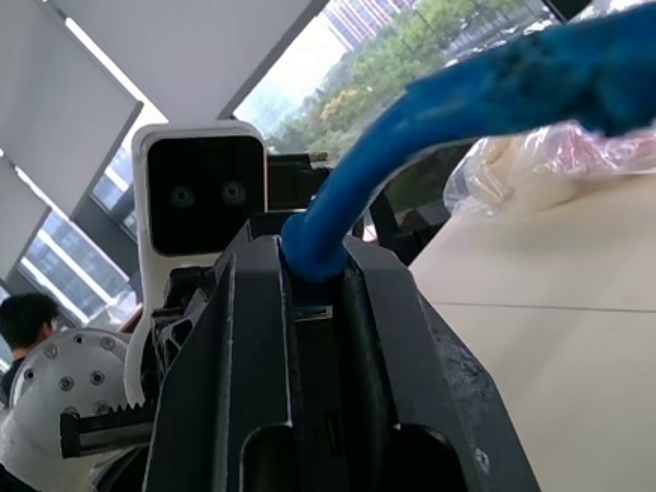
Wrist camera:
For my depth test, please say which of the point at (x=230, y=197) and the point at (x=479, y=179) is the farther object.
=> The more distant is the point at (x=479, y=179).
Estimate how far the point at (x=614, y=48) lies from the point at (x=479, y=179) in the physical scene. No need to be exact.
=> 60 cm or so.
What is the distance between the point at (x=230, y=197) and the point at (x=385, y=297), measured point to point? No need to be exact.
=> Best guess: 14 cm.
